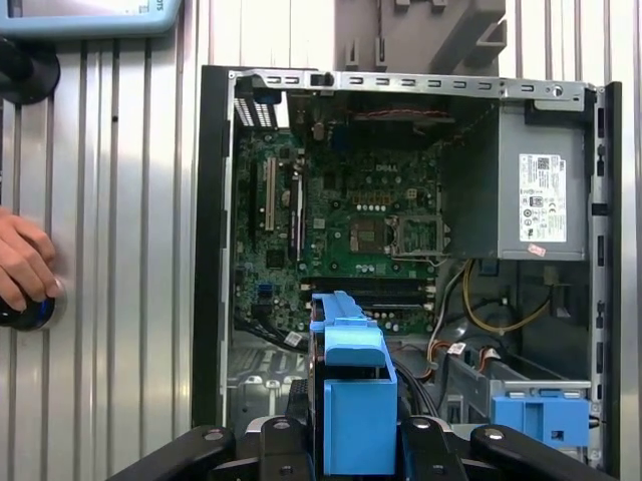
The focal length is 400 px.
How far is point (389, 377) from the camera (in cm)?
11.8
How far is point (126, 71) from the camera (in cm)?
49.9
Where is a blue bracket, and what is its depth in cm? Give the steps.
Pixel: (359, 406)
Opposite edges: (324, 387), (397, 380)
Size in pixels = √((397 − 324)² + (387 − 380)²) = 73 px
True size ≈ 2.2 cm
Depth = focal length × true size / size in pixels = 400 × 2.2 / 73 = 12.1 cm
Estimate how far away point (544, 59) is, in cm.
51.8
